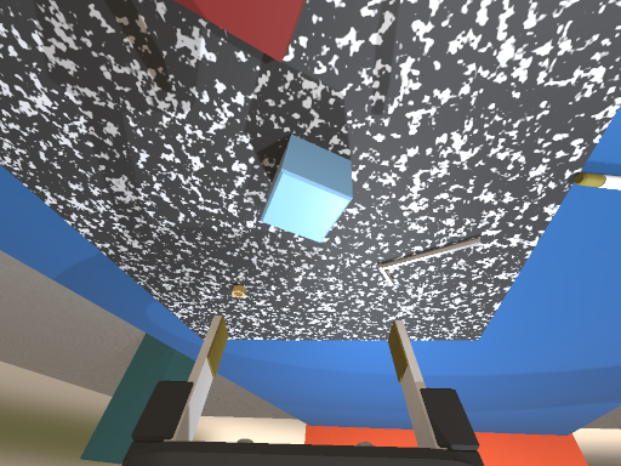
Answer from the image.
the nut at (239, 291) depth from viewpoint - 27.0 cm.
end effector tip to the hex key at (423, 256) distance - 12.3 cm.
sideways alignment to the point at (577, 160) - 15.1 cm to the right.
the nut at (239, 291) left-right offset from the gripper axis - 7.3 cm to the left.
